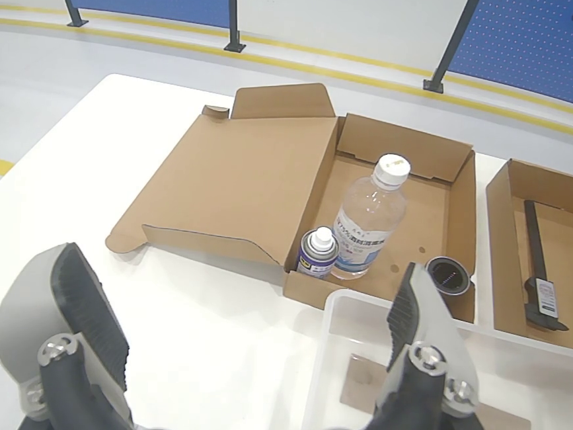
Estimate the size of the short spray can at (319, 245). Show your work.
Physical size ≈ 6.0 cm
Opposite edges: (310, 275), (326, 226)
Size in pixels = √((326 - 310)² + (275 - 226)²) = 52 px
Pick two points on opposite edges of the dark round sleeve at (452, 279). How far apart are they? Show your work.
Physical size ≈ 4.9 cm
Opposite edges: (438, 256), (461, 295)
Size in pixels = √((461 - 438)² + (295 - 256)²) = 45 px
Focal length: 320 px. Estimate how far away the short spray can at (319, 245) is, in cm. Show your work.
Depth = focal length × physical size / size in pixels = 320 × 6.0 / 52 = 36.9 cm
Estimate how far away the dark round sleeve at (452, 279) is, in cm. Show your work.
Depth = focal length × physical size / size in pixels = 320 × 4.9 / 45 = 34.8 cm
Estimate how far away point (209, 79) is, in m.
2.135
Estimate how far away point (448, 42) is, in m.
1.925
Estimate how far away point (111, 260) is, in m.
0.451
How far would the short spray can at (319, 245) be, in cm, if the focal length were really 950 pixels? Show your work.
Depth = focal length × physical size / size in pixels = 950 × 6.0 / 52 = 109.6 cm
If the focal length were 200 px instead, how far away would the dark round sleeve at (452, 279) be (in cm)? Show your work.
Depth = focal length × physical size / size in pixels = 200 × 4.9 / 45 = 21.8 cm
